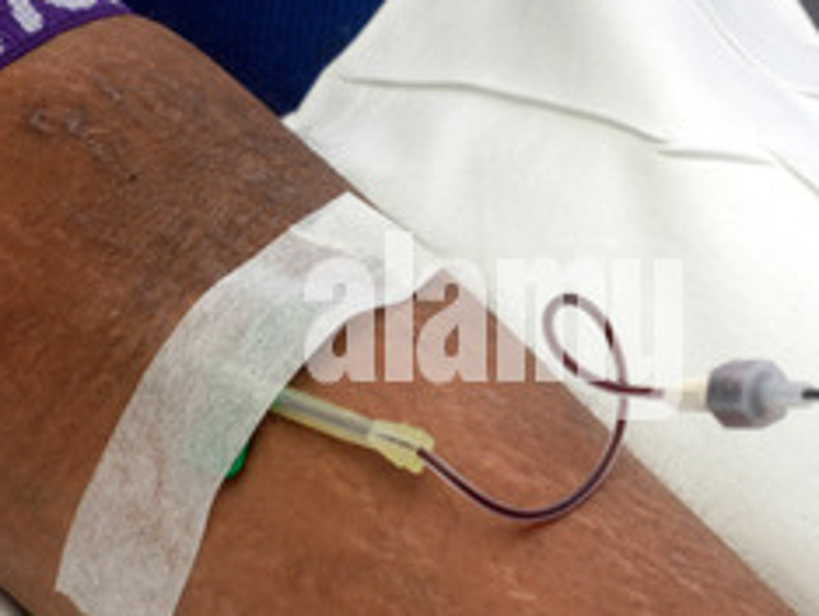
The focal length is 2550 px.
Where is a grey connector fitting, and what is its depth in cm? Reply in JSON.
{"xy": [750, 393], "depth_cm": 42.9}
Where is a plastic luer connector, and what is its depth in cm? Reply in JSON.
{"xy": [355, 428], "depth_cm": 47.1}
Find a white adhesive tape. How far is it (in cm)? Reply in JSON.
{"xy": [222, 404], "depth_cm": 47.2}
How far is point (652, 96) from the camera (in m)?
0.541
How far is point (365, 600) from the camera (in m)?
0.467
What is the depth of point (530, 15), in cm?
56.9
